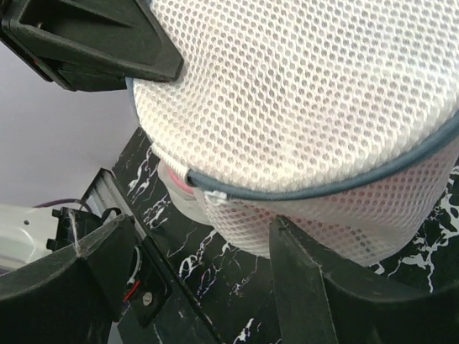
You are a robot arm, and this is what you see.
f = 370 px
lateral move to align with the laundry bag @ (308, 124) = 0.044 m to the right
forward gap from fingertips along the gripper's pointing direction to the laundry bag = 0.028 m
